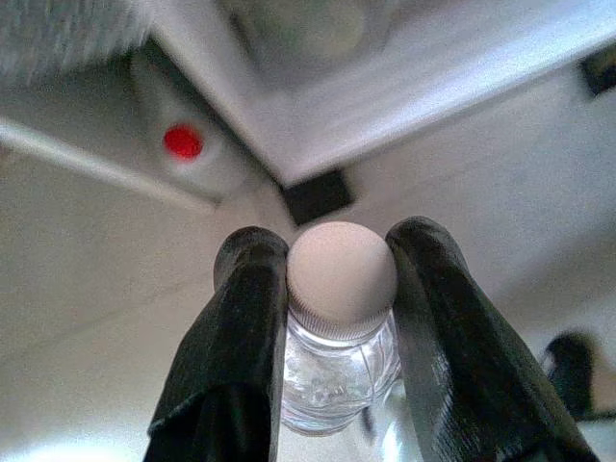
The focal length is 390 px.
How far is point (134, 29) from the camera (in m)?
0.206
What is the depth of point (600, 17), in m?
0.580
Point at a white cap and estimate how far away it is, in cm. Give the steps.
Position in the image: (338, 279)
Edge pixels: (341, 221), (341, 339)
Size in the image = 339 − 221 = 118 px
Real size ≈ 2.7 cm
Depth = focal length × real size / size in the image = 390 × 2.7 / 118 = 8.9 cm
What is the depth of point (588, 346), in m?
0.631
